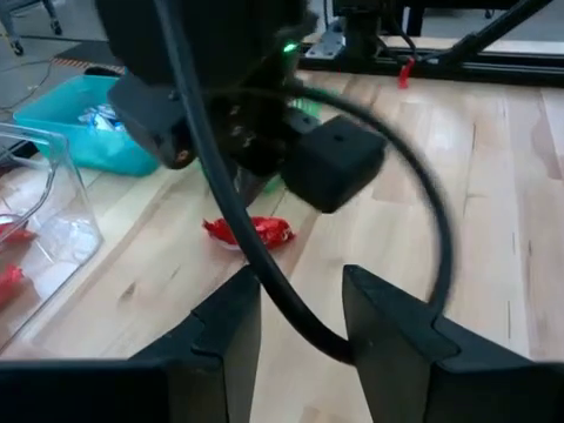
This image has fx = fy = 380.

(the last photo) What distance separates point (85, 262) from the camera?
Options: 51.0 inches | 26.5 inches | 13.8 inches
13.8 inches

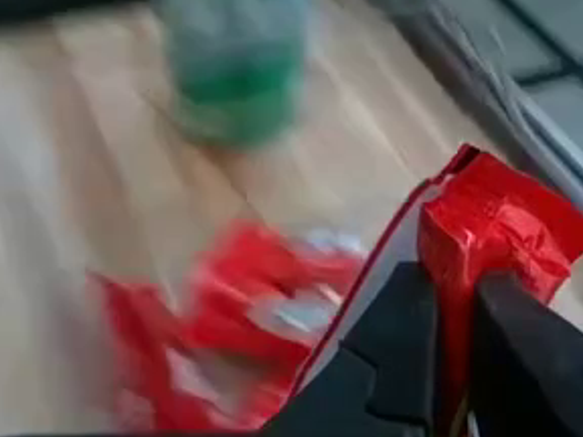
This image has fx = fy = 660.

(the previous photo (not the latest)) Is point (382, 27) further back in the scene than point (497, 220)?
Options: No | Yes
Yes

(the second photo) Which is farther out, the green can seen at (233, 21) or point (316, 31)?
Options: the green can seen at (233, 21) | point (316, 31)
point (316, 31)

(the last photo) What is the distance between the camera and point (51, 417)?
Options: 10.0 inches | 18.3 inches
10.0 inches

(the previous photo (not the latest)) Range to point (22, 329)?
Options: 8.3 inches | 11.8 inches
11.8 inches

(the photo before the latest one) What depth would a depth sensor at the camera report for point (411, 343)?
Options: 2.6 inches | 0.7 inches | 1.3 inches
2.6 inches

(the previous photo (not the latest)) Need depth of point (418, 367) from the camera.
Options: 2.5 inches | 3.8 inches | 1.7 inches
2.5 inches

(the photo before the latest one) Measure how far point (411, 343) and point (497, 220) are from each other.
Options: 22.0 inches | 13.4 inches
13.4 inches

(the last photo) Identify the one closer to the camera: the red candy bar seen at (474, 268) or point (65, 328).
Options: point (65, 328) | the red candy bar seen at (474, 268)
the red candy bar seen at (474, 268)

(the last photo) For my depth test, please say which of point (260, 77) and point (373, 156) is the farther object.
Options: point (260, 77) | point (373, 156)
point (373, 156)

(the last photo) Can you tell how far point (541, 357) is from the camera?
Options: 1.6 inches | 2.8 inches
2.8 inches

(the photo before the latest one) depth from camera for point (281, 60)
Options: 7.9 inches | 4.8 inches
7.9 inches

